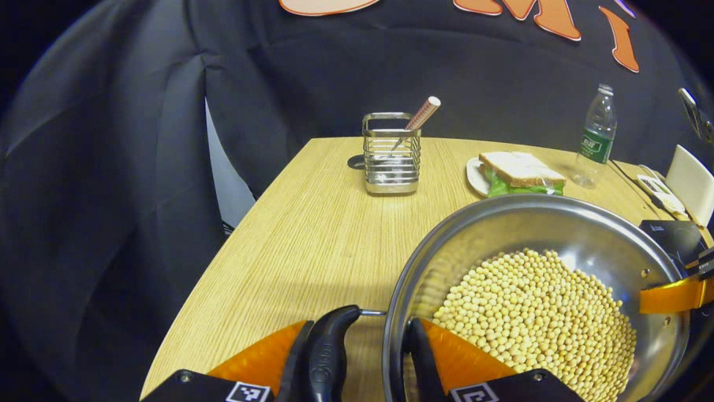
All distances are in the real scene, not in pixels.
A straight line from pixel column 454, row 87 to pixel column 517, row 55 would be 20.9 cm long.
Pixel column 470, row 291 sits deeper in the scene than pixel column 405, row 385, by 8.3 cm.
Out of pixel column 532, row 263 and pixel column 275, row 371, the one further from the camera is pixel column 532, row 263.
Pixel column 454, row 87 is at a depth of 49.3 cm.
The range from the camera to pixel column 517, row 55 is 40.5 cm.
